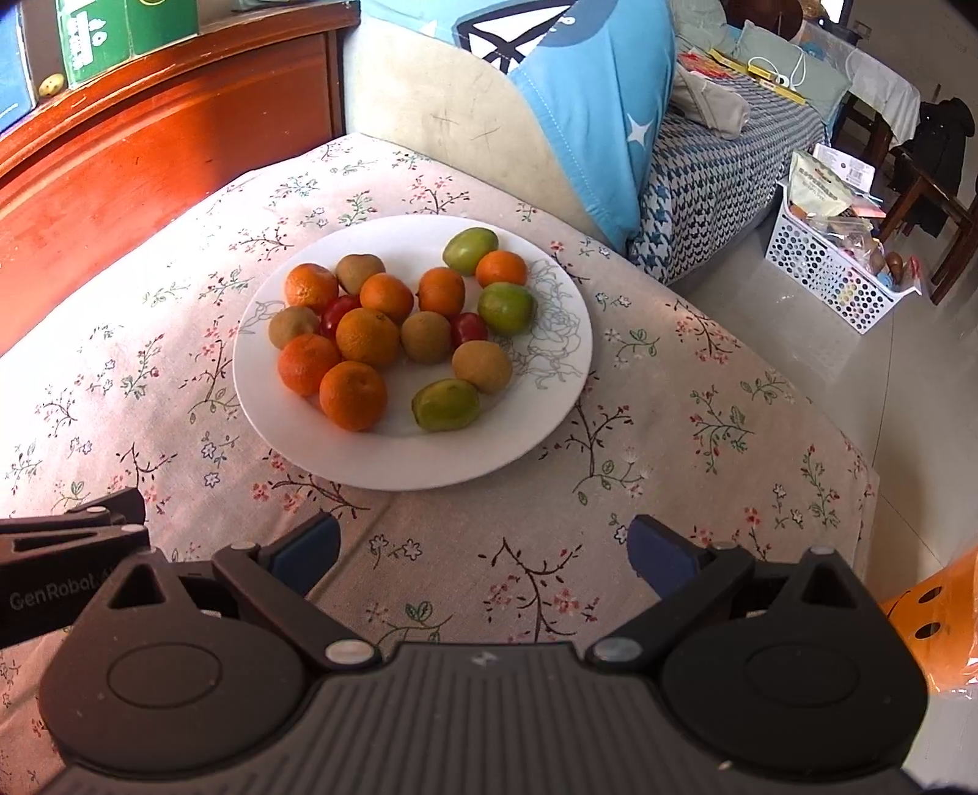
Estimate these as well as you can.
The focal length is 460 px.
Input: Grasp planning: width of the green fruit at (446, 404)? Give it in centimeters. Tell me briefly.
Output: Just about 3.0 centimeters.
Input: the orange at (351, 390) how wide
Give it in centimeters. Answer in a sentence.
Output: I'd put it at 3.3 centimeters.
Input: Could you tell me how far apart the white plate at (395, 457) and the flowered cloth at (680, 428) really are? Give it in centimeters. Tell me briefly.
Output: Somewhere around 15.3 centimeters.
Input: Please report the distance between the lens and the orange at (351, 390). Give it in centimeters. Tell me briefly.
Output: Looks like 20.0 centimeters.
